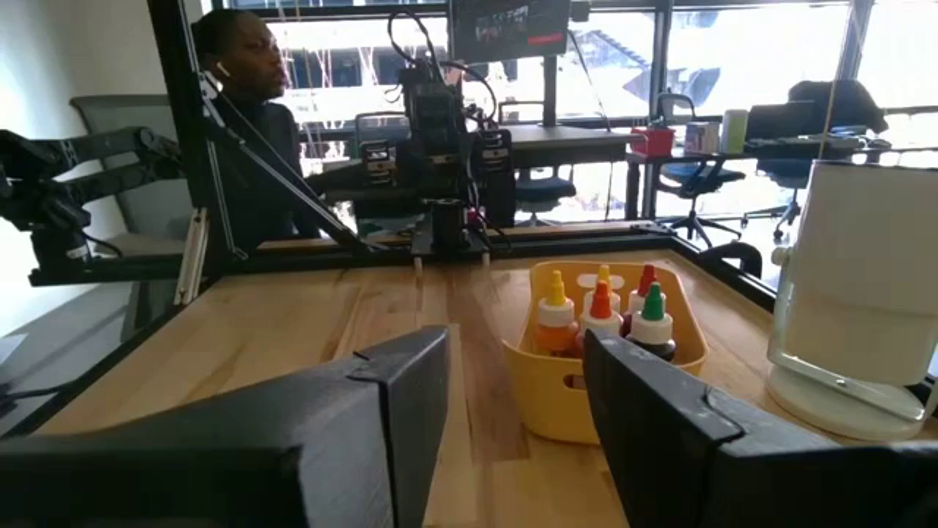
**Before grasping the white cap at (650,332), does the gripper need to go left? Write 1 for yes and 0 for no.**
0

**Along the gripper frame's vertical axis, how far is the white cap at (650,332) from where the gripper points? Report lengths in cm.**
down by 10.0

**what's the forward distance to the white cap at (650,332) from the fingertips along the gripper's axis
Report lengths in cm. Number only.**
19.4

